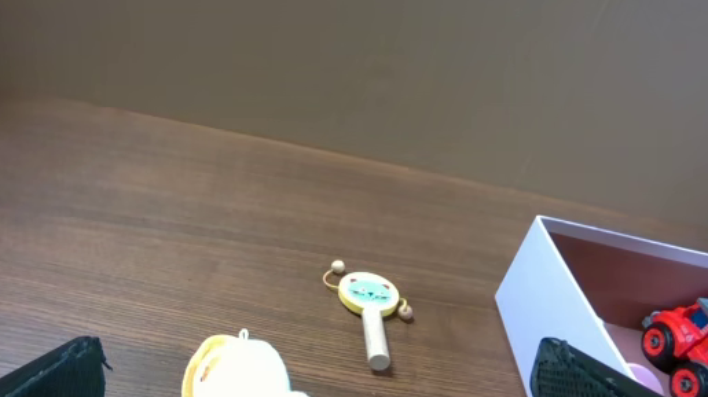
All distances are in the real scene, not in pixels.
### Can you measure the point at (135, 234) to the point at (22, 124)?
26.0 centimeters.

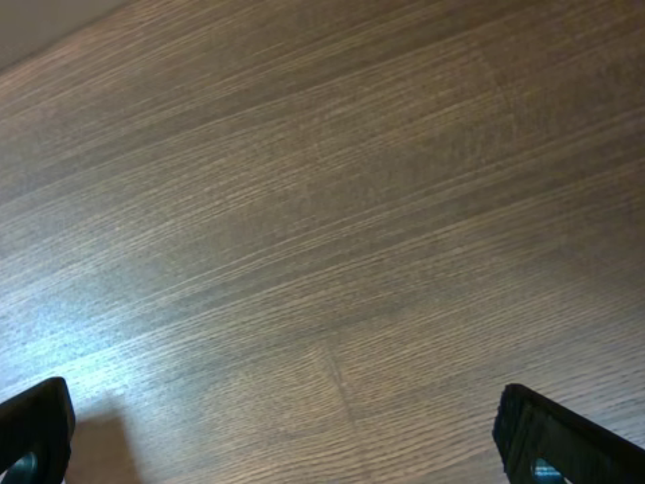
### Can you measure the point at (242, 242) to the point at (223, 223)?
1.9 centimeters.

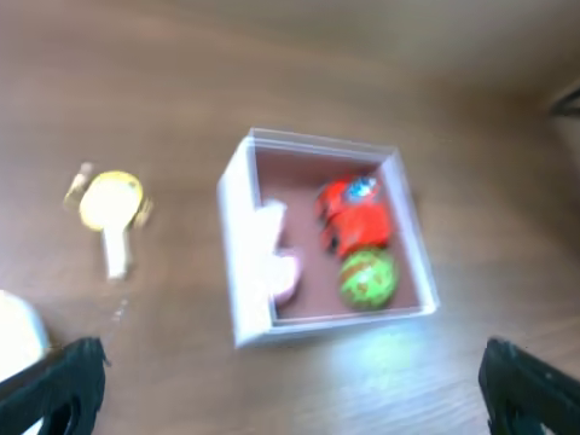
### Can you measure the point at (405, 338) to the point at (564, 174)?
62.6 centimeters.

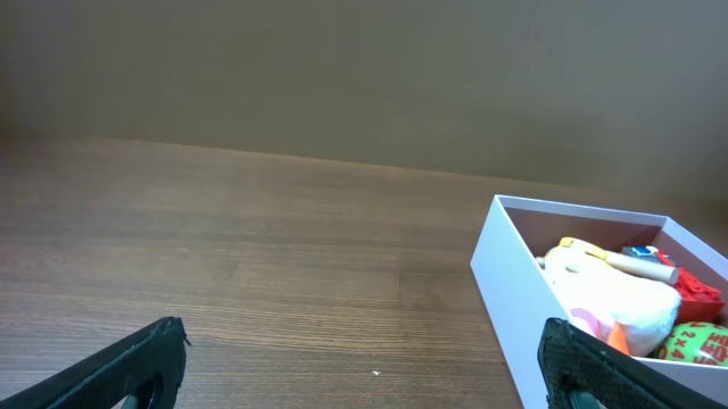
### Can you measure the point at (175, 245) to the point at (643, 33)?
68.2 centimeters.

